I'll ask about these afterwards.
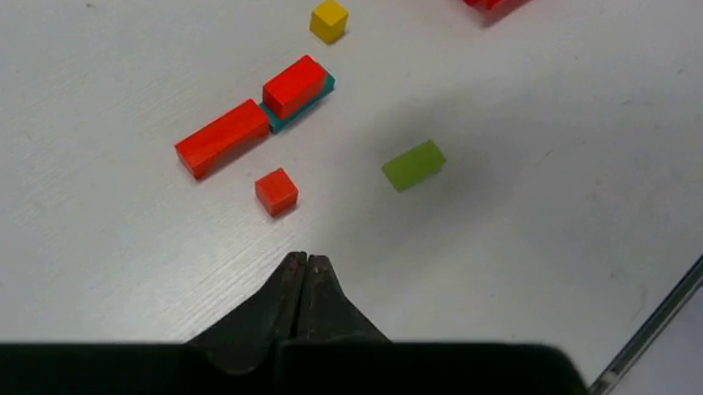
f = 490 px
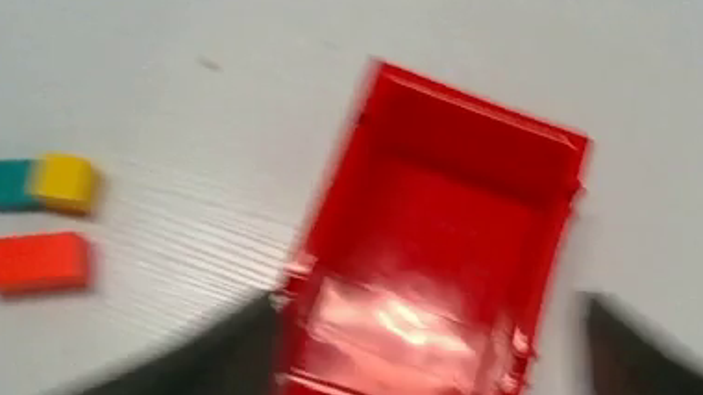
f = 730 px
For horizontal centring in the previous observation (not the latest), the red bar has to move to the right.
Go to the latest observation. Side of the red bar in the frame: left.
